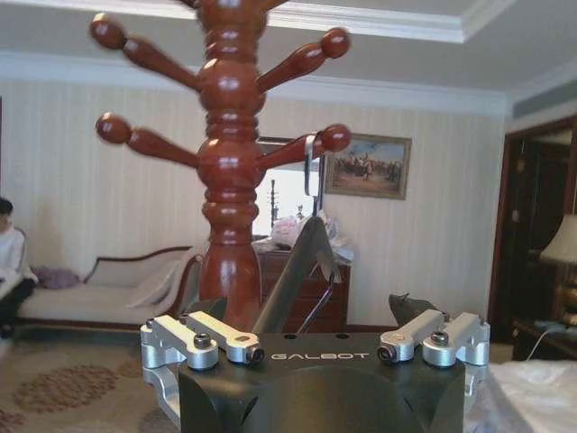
Does point (405,91) lie farther from the camera than the wooden stand at (230,170)? Yes or no? yes
Depth estimate for point (242,238), please. [cm] Just the number. 45
What distance separates point (399,212) from the camera (cm)? Just the number. 357
What's the depth to point (499,158) (cm)? Just the number. 360
Find out if point (72,194) is farther than 100 centimetres from the camera
Yes or no? yes
What is the depth value of point (114,239) (cm)? Just the number. 341
Give me the range from the camera to point (484,178). [cm] Just the number. 360
